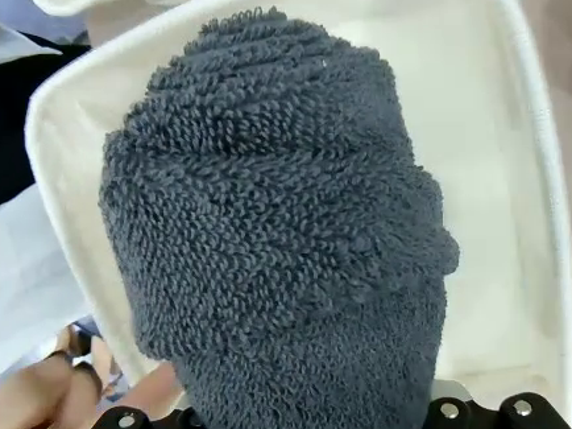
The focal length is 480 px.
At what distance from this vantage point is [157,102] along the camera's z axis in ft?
0.275

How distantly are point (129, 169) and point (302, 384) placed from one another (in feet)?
0.167

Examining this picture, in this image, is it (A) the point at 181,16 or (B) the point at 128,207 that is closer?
(B) the point at 128,207

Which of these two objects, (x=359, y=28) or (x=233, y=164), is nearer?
(x=233, y=164)

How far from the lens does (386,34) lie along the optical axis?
26.5 centimetres

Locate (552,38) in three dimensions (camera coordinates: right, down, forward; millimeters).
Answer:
(154, -103, 236)

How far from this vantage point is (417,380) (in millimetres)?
92

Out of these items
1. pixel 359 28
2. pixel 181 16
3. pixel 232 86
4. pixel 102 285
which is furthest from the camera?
pixel 359 28

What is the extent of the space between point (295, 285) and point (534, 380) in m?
0.296

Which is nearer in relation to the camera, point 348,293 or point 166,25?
point 348,293

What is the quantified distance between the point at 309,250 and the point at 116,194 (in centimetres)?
3.7

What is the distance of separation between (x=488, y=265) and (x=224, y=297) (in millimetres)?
250

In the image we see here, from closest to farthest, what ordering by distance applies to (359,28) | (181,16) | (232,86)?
(232,86)
(181,16)
(359,28)

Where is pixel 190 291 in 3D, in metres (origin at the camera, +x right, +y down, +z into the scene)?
(-0.017, 0.014, 0.084)

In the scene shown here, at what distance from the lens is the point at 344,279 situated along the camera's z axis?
8.2 cm

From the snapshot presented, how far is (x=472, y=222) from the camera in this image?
0.284 metres

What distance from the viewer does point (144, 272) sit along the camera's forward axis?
8.6cm

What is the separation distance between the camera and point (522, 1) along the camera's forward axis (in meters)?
0.234

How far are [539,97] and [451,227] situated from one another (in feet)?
0.547

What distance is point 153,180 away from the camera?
8.3 centimetres

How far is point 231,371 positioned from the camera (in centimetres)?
8.7

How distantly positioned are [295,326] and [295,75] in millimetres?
44

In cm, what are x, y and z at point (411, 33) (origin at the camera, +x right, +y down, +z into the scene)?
(7.2, -10.6, 26.0)
